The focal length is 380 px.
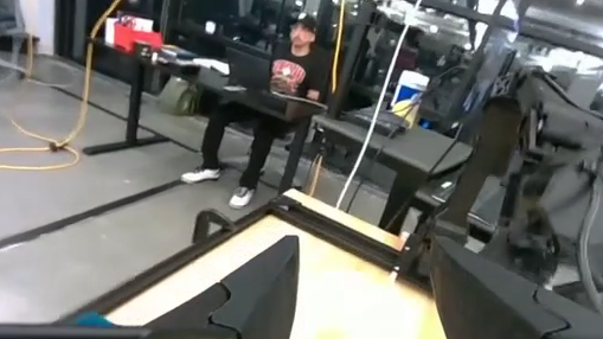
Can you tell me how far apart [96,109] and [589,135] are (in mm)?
4032

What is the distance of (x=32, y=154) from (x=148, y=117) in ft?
4.45

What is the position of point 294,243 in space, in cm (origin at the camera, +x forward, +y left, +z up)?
(9.9, 0.2, -1.9)

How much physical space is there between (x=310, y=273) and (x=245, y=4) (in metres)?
3.72

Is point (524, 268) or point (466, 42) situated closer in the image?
point (524, 268)

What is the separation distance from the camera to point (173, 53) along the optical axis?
2.69 meters

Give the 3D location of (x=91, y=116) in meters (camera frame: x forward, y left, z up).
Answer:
(3.517, 1.842, 0.461)

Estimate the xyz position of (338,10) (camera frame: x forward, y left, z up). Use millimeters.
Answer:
(3487, -336, 1433)

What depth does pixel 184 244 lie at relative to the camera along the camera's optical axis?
2.17m

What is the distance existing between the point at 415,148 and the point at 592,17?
2.83 metres

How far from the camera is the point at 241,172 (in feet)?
10.67

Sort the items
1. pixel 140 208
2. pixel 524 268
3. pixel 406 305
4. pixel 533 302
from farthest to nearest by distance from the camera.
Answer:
pixel 140 208 → pixel 406 305 → pixel 524 268 → pixel 533 302

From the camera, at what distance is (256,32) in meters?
3.92

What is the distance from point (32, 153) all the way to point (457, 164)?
2691 millimetres

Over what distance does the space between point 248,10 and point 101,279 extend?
3010mm

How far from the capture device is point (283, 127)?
8.755ft

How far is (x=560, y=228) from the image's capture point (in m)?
0.33

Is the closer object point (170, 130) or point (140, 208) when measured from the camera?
point (140, 208)

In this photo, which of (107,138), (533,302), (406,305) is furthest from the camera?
(107,138)

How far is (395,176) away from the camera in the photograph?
1178mm

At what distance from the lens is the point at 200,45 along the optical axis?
13.456ft

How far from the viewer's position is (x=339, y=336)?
58.8 cm

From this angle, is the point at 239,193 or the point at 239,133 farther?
the point at 239,133
